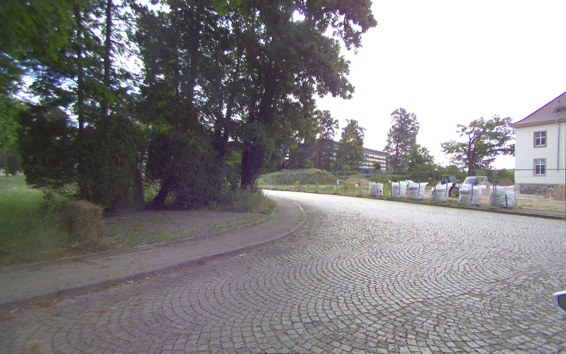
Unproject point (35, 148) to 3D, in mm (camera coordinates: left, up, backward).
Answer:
(7527, 893, -8754)

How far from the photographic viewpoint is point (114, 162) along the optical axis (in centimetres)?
1048

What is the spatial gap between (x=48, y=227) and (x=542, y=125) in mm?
54771

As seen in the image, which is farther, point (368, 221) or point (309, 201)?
point (309, 201)

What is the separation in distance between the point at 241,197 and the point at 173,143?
170 inches

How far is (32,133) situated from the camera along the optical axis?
8787 mm

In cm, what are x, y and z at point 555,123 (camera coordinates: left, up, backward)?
(-3695, 731, -3967)

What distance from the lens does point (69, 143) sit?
8.89m

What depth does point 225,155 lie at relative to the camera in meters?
19.6

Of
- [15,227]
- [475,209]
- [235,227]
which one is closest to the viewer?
[15,227]

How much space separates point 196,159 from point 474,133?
8273cm

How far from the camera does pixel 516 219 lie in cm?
1104

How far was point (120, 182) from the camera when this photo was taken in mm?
9556

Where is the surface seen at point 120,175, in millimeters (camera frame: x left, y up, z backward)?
(5570, 123, -9791)

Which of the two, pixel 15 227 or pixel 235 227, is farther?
pixel 235 227

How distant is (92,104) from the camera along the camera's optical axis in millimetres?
9138

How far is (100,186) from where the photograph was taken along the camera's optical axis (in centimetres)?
902

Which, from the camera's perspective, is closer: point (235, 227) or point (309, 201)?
point (235, 227)

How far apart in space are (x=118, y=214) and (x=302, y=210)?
752 cm

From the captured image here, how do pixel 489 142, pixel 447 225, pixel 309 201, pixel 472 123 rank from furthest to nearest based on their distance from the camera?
pixel 472 123
pixel 489 142
pixel 309 201
pixel 447 225

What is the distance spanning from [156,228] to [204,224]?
129 centimetres

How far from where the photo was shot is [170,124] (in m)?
13.6

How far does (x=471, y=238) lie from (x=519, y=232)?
2.21 meters
